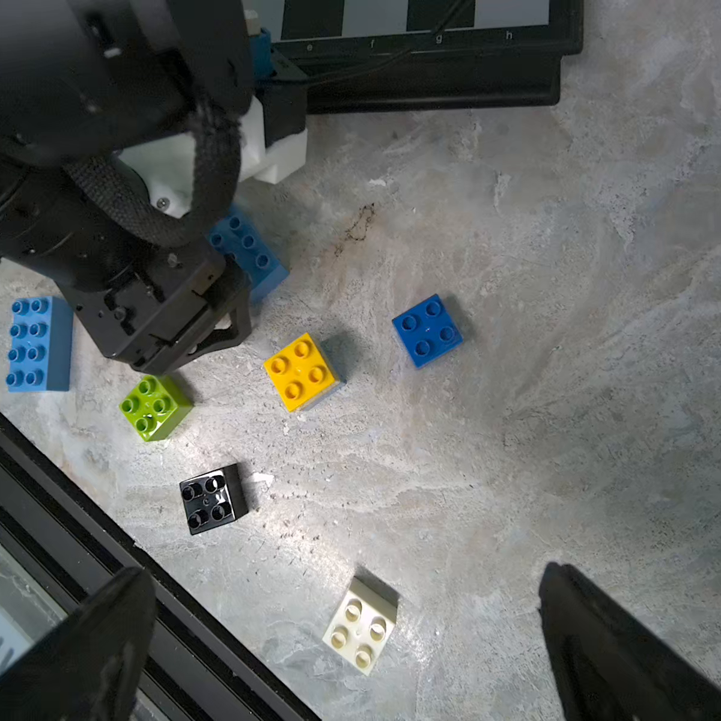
How far do I shift left or right to line up with the lime-green brick at (155, 407), in centimetres? Leave out the unit. Count right as positive. -12.1
Let me know the depth of the lime-green brick at (155, 407). Answer in centimetres. Leave out the unit. 26.1
